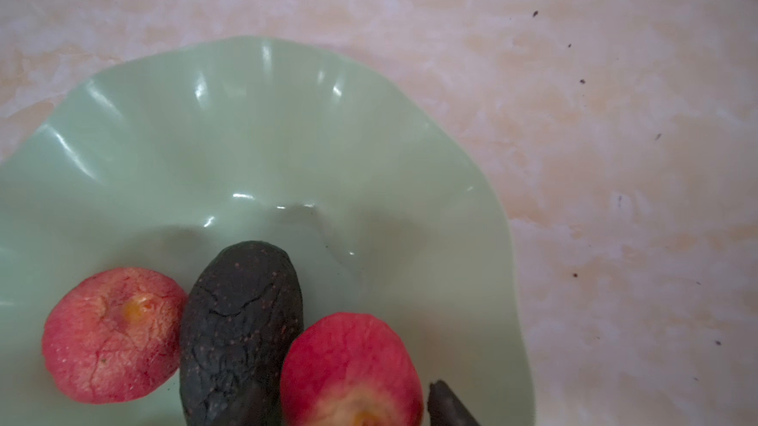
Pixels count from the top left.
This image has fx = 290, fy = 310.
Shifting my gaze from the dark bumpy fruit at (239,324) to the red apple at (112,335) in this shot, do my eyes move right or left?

Left

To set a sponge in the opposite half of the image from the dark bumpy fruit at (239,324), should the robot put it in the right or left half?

Right

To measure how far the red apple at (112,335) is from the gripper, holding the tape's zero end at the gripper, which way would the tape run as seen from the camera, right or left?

Left

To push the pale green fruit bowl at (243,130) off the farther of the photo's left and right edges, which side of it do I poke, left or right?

Left

